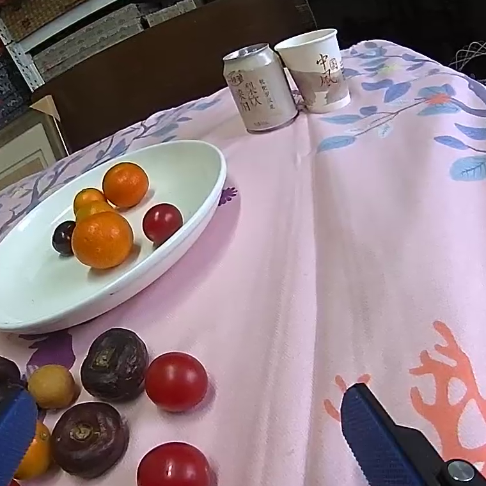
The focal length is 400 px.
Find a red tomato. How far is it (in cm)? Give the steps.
Position in the image: (162, 222)
Edges: (145, 235), (176, 208)
Apparent size = √((176 - 145)² + (235 - 208)²) = 41 px
True size ≈ 3.0 cm
Depth = focal length × true size / apparent size = 400 × 3.0 / 41 = 29.3 cm
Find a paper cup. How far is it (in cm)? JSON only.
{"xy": [316, 68], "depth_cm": 34.9}
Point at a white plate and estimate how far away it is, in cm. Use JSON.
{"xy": [34, 284], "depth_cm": 34.5}
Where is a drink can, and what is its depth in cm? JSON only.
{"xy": [258, 89], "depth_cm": 37.3}
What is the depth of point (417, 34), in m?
0.781
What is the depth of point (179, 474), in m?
0.141
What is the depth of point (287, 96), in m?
0.383
